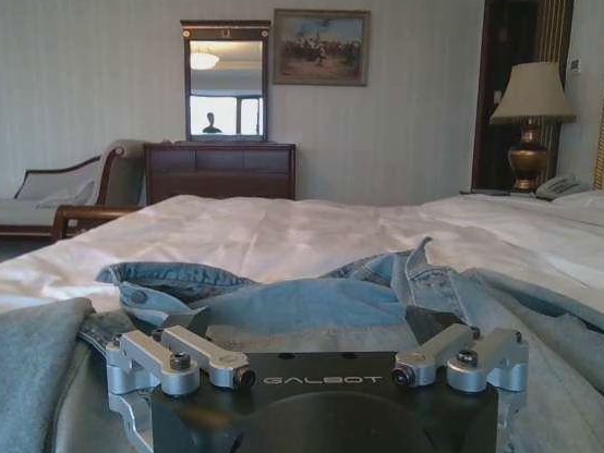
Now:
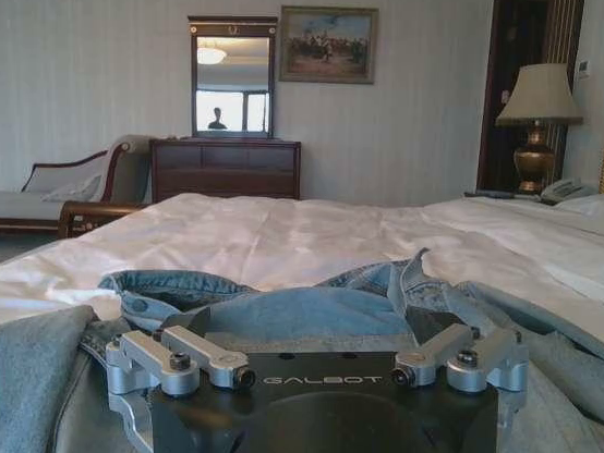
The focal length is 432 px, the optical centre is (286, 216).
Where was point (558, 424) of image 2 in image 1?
[576, 403]
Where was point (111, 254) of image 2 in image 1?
[108, 252]
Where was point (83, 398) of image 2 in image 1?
[83, 387]
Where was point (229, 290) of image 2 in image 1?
[230, 282]
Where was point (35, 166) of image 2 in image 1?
[28, 172]
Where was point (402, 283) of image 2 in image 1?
[407, 271]
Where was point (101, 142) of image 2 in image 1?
[95, 147]
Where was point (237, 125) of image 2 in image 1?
[230, 129]
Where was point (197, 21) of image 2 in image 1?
[190, 25]
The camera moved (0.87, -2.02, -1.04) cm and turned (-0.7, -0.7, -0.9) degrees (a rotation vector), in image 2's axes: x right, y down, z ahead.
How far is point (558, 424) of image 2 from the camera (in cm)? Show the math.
Match in image 1: (576, 403)
Lens distortion: small
Without the rotation = (576, 403) rotated by (0.7, 0.7, 0.9) degrees = (579, 403)
Parallax in x = 579 − 558 = 21 px
Pixels from centre = 579 − 286 = 293 px
Depth = (focal length × move right − pixels from centre × move ahead) / parallax = (432 × 0.87 − 293 × (-1.04)) / 21 = (375.84 − (-304.72)) / 21 = 680.56 / 21 = 32.4 cm
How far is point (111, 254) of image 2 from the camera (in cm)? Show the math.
Match in image 1: (108, 252)
Lens distortion: small
Without the rotation = (108, 252) rotated by (0.7, 0.7, 0.9) degrees = (114, 244)
Parallax in y = 244 − 254 = -10 px
Pixels from centre = 244 − 216 = 28 px
Depth = (focal length × move down − pixels from centre × move ahead) / parallax = (432 × (-2.02) − 28 × (-1.04)) / (-10) = (-872.64 − (-29.12)) / (-10) = -843.52 / (-10) = 84.4 cm
